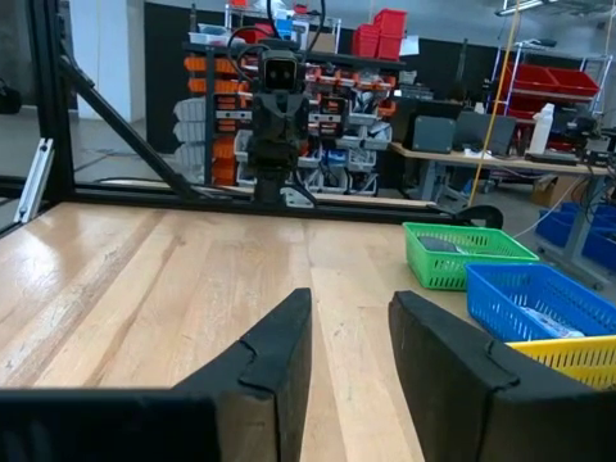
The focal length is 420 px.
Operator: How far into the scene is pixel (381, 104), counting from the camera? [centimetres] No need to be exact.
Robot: Close to 231 cm.
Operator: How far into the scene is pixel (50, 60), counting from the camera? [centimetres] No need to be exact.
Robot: Close to 62 cm.
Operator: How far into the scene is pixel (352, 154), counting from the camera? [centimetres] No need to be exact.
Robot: Close to 228 cm.
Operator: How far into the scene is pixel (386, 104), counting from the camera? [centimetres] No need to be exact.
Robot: Close to 230 cm.
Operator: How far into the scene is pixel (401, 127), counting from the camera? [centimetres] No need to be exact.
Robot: Close to 224 cm.
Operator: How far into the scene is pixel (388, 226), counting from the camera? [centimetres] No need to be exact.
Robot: Close to 78 cm.
